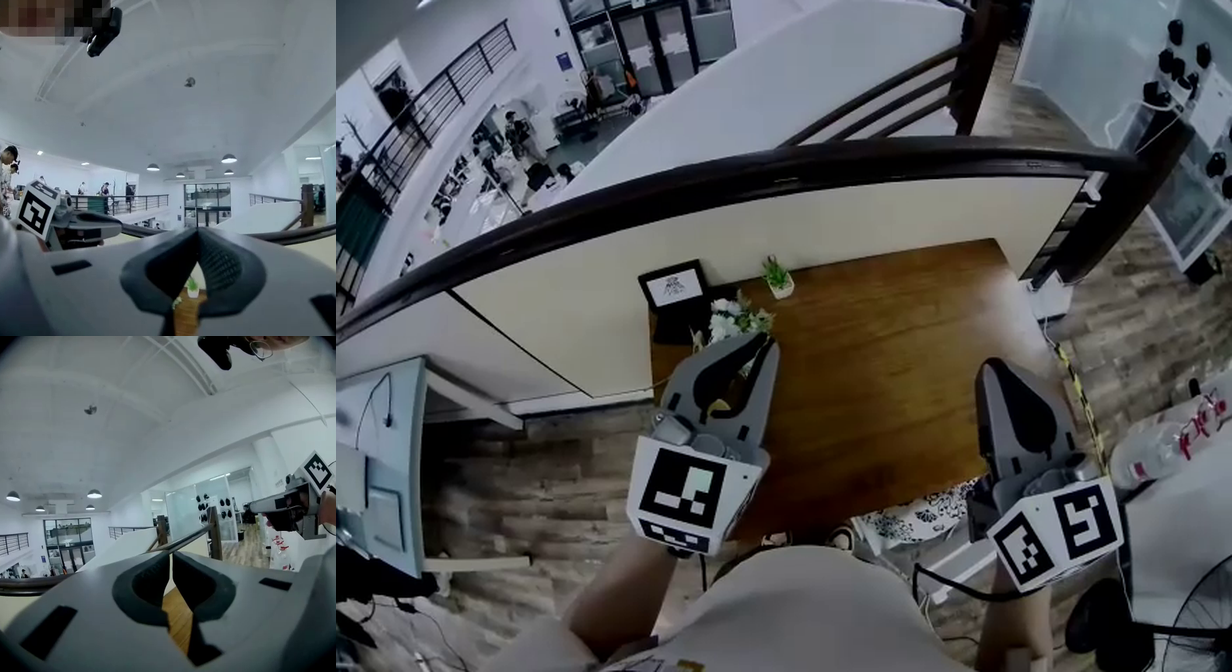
The spot at (233, 63) or the spot at (144, 143), which one's closer?
spot at (233, 63)
How much extra distance from the camera does the spot at (244, 105) have compared with the spot at (291, 106), in m? Digits only.
1.37
Give me the depth of the spot at (235, 120). Use m. Digits only.
3.19
Looking from the camera, how much further away is the spot at (215, 137) than the spot at (156, 73), in m? Digits only.
1.97
Determine the distance from the spot at (156, 73) to the spot at (244, 105). Use m. Digits only.
2.36
